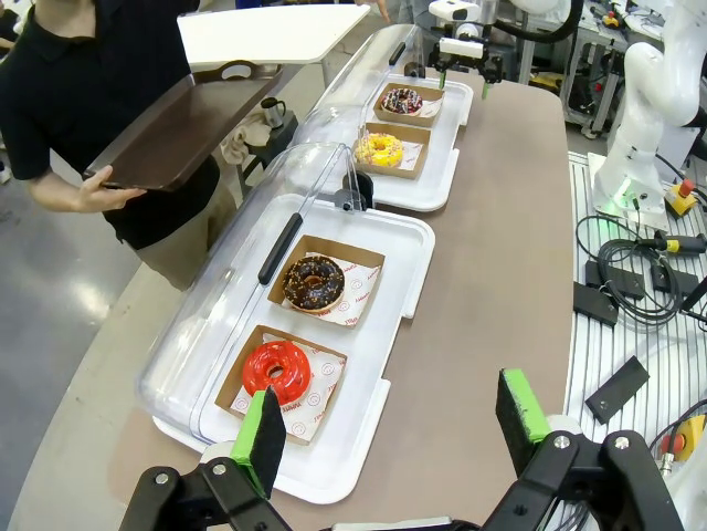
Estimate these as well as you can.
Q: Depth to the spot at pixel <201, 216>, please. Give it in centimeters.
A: 90.0 centimeters.
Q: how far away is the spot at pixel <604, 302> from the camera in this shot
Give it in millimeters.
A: 705 millimeters.
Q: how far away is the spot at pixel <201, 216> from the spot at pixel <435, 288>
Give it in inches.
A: 23.1 inches.
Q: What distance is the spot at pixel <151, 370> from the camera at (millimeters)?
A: 382 millimeters.
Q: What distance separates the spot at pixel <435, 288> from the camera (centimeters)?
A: 60.9 centimeters.
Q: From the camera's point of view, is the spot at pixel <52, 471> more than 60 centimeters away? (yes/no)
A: Yes.
